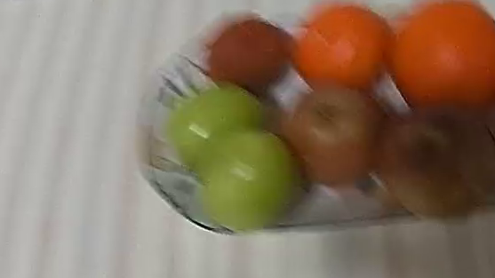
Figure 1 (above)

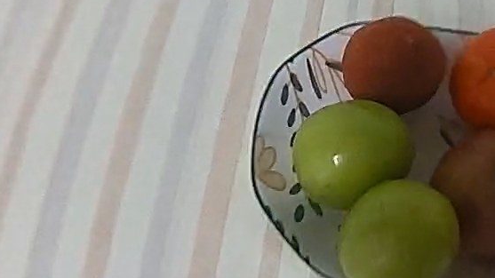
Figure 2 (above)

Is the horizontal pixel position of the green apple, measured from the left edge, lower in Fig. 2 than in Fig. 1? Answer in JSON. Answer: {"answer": "no"}
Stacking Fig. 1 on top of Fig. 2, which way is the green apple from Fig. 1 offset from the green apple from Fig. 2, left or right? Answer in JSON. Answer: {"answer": "left"}
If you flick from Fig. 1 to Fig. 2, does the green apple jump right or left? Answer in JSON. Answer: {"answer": "right"}
